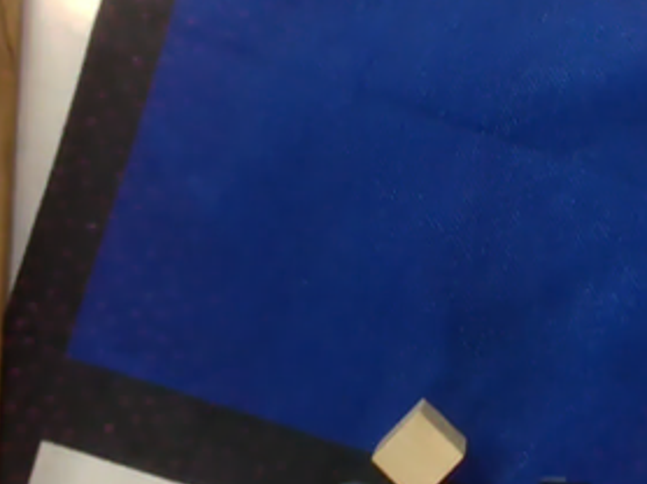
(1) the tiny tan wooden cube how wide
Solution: 22 mm.
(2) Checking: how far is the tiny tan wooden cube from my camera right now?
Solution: 301 mm.
